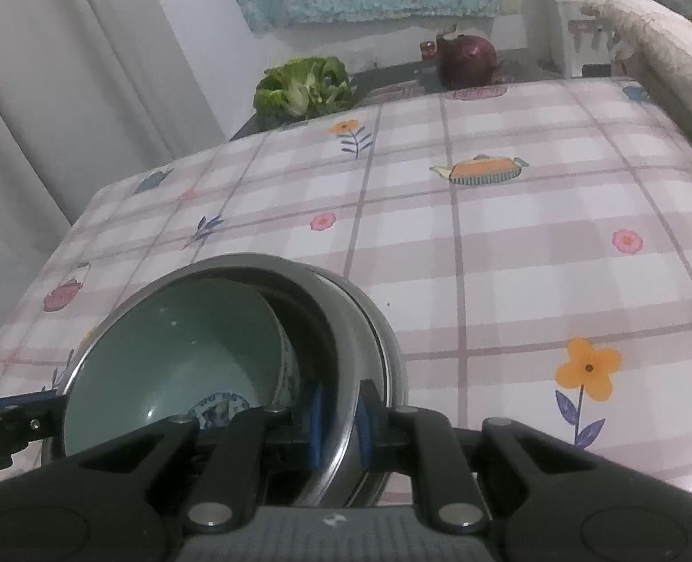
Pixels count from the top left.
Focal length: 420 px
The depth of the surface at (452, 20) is 1657 mm.
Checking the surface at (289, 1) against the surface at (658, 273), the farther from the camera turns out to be the surface at (289, 1).
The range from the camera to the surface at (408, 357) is 218 mm.
